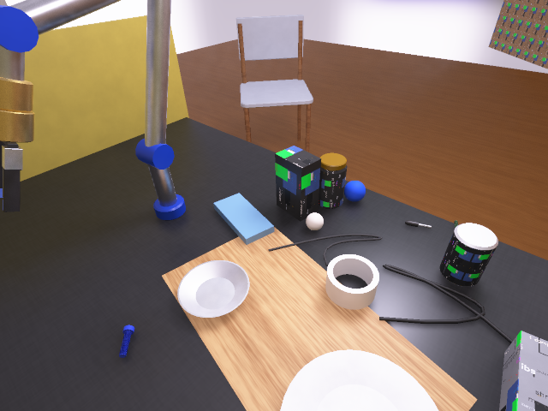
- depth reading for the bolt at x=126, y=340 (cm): 57.3
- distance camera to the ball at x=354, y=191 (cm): 85.4
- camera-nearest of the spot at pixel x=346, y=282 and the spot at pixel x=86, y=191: spot at pixel x=346, y=282
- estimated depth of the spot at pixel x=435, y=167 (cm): 218.6
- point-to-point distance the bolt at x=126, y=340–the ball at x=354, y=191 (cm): 60.7
